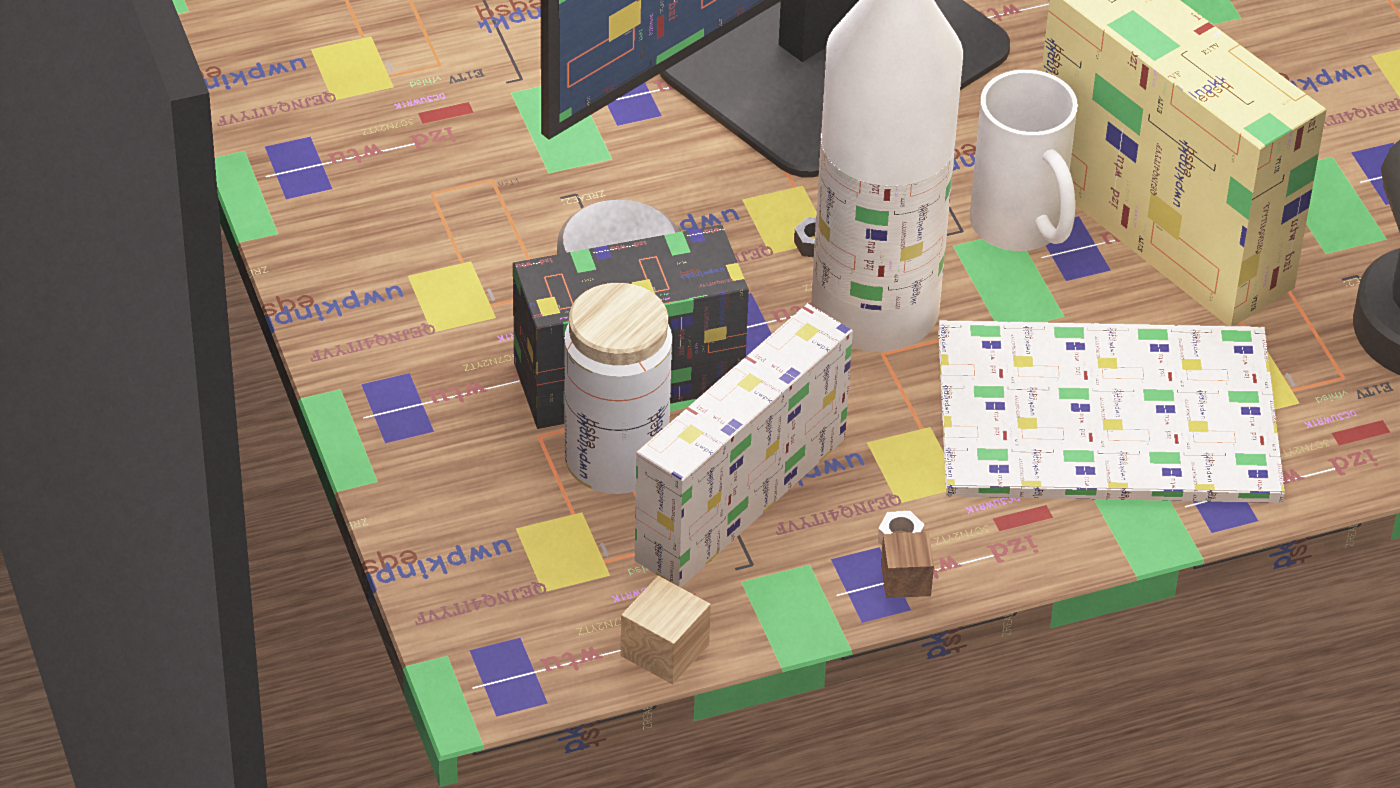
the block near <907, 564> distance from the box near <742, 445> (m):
0.13
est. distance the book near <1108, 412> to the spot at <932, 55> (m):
0.29
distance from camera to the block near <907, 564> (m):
2.65
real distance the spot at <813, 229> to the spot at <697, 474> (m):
0.34
